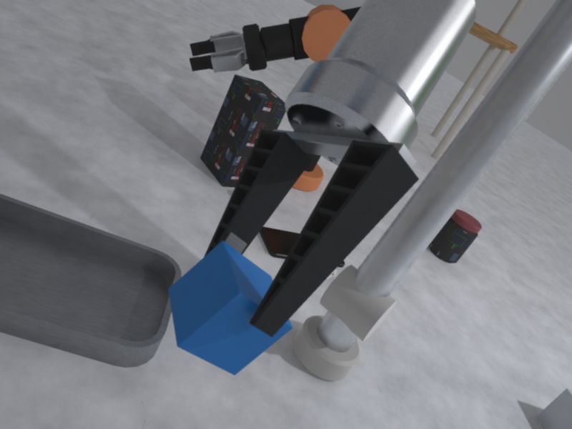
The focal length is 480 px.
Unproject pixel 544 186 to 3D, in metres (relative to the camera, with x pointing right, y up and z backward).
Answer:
(1.271, 0.135, -2.358)

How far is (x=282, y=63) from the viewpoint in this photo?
1975mm

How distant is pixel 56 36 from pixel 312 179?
685 millimetres

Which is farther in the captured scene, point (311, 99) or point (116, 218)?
point (116, 218)

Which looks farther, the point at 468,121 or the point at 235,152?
the point at 235,152

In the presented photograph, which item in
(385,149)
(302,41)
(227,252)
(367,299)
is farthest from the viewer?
(302,41)

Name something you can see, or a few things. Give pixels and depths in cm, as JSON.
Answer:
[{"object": "jar", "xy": [455, 237], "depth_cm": 100.3}, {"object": "block", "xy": [222, 309], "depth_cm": 21.2}, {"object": "box", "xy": [240, 127], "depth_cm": 82.4}]

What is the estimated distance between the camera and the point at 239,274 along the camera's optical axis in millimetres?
225

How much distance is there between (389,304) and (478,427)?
0.809 ft

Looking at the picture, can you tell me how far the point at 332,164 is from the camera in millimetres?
1228

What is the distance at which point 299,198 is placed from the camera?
96.9 centimetres

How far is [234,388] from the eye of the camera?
505mm

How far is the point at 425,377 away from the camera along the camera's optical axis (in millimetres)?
668

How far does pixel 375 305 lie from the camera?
53.1cm

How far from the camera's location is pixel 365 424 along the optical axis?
546 mm

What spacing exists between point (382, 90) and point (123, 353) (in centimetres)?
35.8

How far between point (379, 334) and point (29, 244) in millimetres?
477

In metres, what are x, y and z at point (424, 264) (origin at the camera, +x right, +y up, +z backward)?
(0.281, -0.102, -0.975)
